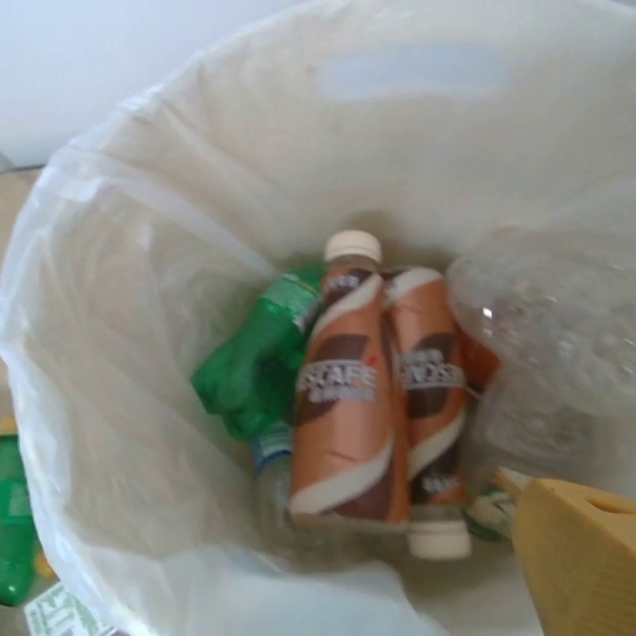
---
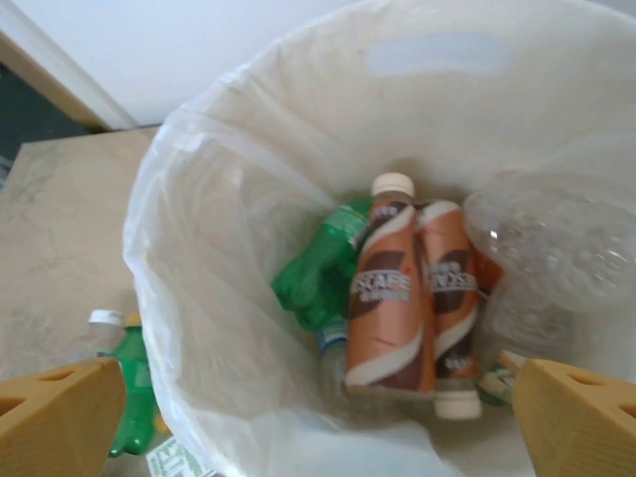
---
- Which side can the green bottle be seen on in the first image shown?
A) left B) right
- A
